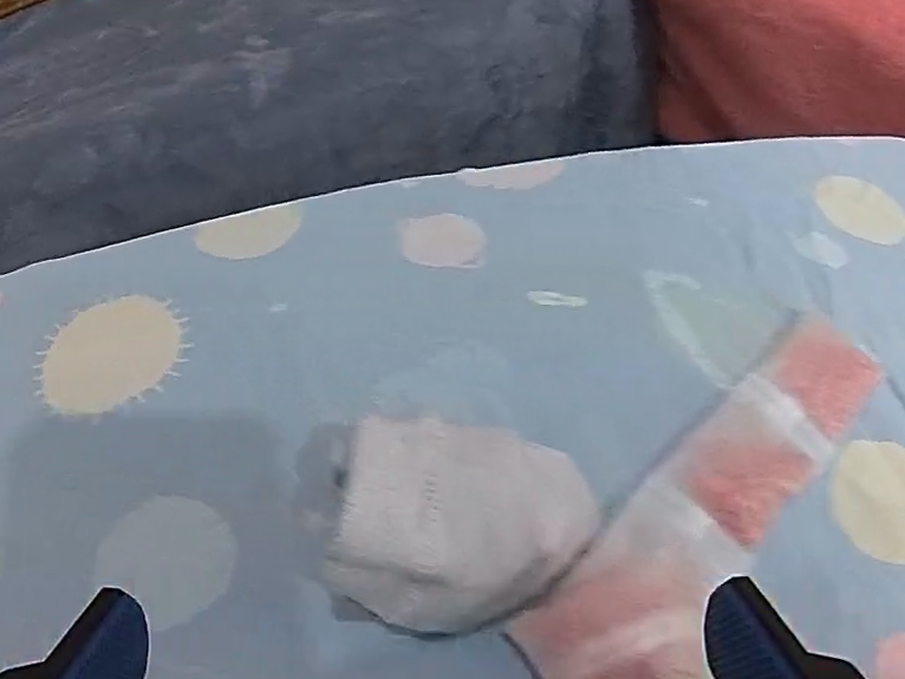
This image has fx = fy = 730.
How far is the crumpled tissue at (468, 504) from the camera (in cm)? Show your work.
Real size ≈ 5.2 cm
Opposite edges: (440, 633), (485, 427)
Size in the image = √((485 - 440)² + (633 - 427)²) = 211 px
Depth = focal length × real size / size in the image = 730 × 5.2 / 211 = 18.0 cm
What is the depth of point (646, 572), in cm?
17.7
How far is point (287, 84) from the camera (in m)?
0.42
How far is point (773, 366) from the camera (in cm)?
22.4
